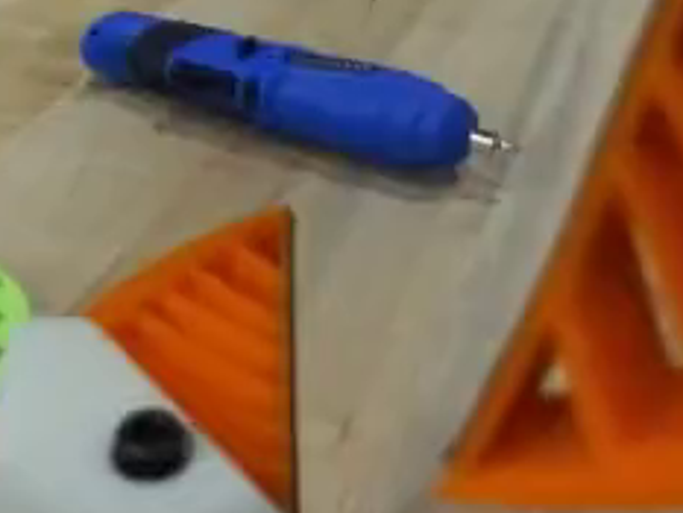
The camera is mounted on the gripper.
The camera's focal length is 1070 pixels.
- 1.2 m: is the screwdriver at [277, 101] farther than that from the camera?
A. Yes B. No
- B
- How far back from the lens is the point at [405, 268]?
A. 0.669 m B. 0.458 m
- B
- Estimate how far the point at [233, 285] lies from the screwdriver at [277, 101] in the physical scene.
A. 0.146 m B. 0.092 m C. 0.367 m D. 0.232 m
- C
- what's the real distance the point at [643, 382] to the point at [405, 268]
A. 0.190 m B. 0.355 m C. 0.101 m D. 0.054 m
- B
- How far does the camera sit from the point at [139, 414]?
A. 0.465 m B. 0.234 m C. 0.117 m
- C
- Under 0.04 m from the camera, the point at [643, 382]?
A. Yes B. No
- B
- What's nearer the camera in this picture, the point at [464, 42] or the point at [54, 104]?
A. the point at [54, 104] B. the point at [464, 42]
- A
